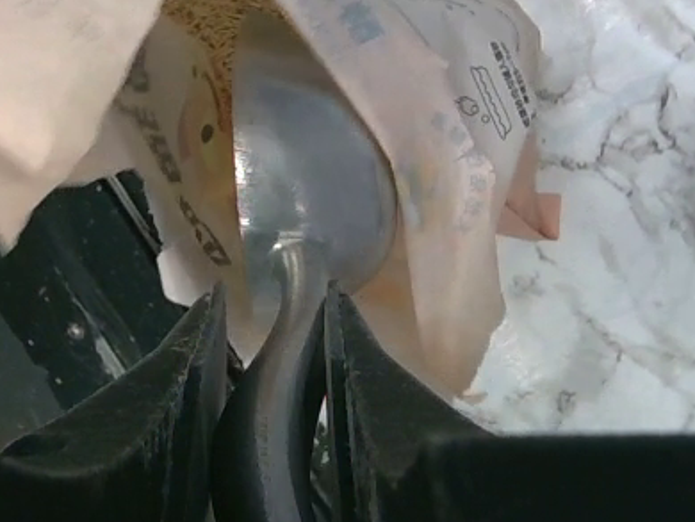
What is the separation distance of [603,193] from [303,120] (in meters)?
0.217

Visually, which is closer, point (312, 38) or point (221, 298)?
point (221, 298)

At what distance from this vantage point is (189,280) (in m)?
0.237

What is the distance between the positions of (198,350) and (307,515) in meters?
0.029

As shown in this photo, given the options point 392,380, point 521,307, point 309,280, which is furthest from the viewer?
point 521,307

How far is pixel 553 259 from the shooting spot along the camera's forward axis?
0.350 meters

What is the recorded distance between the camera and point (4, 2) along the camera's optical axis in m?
0.125

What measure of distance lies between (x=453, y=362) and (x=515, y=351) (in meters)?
0.177

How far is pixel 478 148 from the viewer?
19.4 centimetres

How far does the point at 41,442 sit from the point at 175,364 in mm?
30

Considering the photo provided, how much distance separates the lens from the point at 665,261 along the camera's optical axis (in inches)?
13.16

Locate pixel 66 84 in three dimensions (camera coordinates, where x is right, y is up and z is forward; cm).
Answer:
(-5.1, 3.2, 12.2)

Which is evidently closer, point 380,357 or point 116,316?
point 380,357

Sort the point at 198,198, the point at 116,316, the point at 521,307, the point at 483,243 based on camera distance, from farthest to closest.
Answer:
the point at 116,316 > the point at 521,307 > the point at 198,198 > the point at 483,243

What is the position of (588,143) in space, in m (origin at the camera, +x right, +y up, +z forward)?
(0.114, 0.056, 0.334)

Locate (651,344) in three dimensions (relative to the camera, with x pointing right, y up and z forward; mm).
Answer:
(145, -40, 344)

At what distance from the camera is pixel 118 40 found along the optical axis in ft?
0.406

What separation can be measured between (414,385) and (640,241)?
273 mm

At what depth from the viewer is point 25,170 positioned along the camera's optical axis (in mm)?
120

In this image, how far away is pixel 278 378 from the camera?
120mm

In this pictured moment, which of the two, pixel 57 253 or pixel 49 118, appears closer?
pixel 49 118

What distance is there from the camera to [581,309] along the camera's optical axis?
1.152 ft
